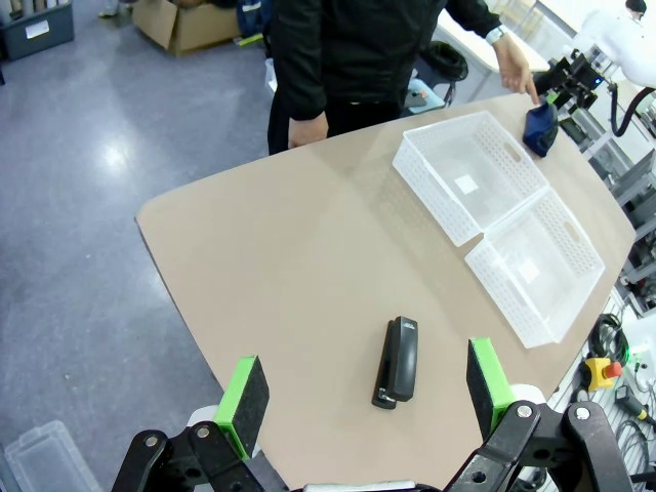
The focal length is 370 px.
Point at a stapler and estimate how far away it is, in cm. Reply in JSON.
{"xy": [397, 361], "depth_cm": 43.5}
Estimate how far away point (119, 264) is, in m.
1.270
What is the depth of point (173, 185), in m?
1.508
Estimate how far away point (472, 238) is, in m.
0.629
